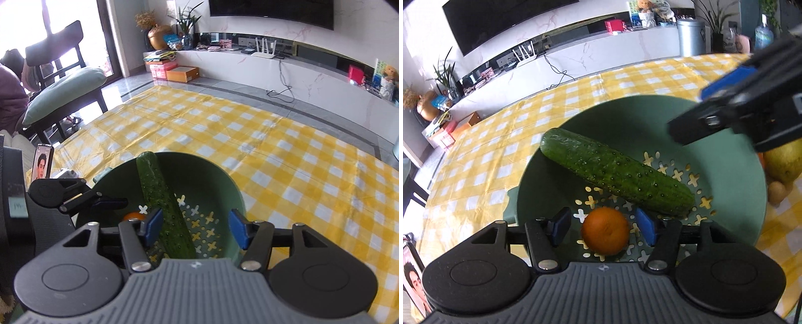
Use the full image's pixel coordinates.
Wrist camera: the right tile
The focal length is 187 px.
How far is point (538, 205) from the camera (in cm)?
15.3
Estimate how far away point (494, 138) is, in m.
0.379
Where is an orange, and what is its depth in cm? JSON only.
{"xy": [605, 231], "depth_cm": 14.9}
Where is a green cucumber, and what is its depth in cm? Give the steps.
Pixel: (615, 172)
Opposite edges: (608, 191), (625, 155)
Span in the image = sqrt((625 - 608)^2 + (191 - 155)^2) = 40 px
Real span: about 3.5 cm
Depth = focal length * real span / span in the image = 187 * 3.5 / 40 = 16.4 cm
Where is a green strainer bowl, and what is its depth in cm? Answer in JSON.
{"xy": [627, 117], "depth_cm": 20.5}
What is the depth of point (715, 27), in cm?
127.6
